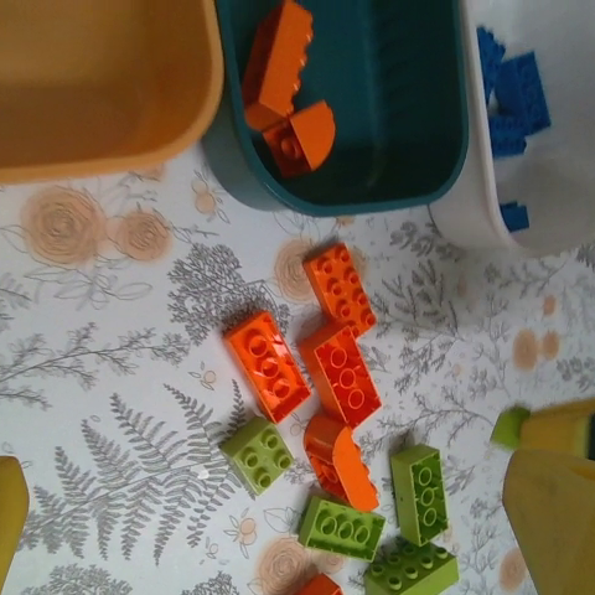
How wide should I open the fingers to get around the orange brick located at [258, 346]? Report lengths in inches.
1.2 in
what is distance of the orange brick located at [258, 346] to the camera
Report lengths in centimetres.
29.4 cm
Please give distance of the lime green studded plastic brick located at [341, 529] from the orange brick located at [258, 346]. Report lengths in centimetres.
14.8 cm
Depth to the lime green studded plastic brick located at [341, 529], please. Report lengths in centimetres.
33.2 cm
